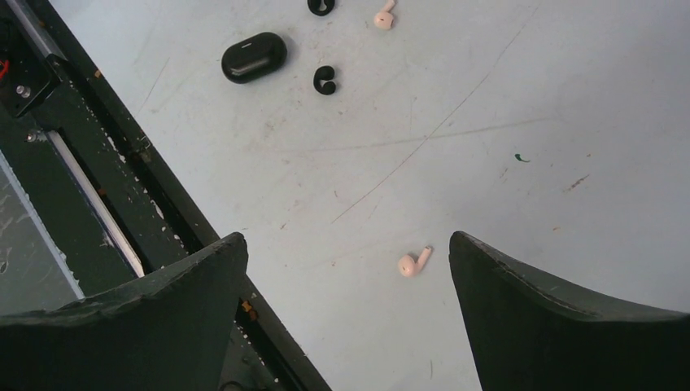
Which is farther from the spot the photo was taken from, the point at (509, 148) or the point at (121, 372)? point at (509, 148)
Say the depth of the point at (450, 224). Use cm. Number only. 30
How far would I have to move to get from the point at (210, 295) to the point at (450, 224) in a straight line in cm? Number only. 23
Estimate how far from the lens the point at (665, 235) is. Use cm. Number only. 26
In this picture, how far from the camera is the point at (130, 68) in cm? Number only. 39
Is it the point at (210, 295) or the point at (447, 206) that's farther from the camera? point at (447, 206)
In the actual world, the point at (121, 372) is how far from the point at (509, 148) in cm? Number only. 30
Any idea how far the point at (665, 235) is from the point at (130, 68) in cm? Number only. 53
